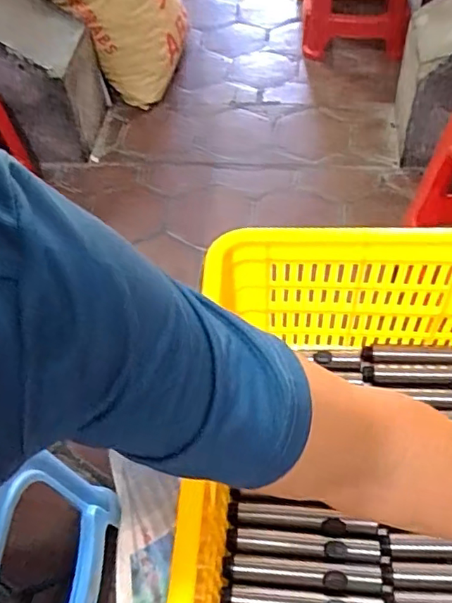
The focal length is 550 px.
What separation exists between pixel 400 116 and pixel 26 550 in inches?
55.68

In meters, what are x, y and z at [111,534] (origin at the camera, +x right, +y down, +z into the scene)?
(-0.194, 0.394, 0.940)

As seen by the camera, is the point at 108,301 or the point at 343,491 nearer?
the point at 108,301

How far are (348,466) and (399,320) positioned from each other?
0.365 m

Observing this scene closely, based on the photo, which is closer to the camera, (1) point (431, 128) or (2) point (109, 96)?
(1) point (431, 128)

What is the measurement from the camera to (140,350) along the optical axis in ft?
0.757

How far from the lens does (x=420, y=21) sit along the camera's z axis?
1.345 metres

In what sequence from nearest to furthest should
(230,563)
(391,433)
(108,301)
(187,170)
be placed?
(108,301) → (391,433) → (230,563) → (187,170)

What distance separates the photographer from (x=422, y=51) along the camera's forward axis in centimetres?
131.7

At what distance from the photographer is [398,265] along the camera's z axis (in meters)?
0.569

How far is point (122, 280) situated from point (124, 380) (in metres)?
0.043

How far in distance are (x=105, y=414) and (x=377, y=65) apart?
1867mm

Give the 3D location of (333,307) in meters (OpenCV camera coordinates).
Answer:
(0.124, 0.007, 0.641)

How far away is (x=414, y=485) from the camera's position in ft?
1.109

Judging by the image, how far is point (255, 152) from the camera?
160.1cm

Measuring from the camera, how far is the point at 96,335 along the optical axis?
0.703 ft

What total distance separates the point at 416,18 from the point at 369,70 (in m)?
0.419

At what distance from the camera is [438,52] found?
127.7cm

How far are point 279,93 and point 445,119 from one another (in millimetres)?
589

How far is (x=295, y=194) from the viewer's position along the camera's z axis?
1477 millimetres

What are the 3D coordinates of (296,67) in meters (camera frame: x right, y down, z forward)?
(0.236, -0.789, 1.865)

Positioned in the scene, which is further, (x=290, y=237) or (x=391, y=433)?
(x=290, y=237)

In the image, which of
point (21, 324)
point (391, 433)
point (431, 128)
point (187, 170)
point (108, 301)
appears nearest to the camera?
point (21, 324)
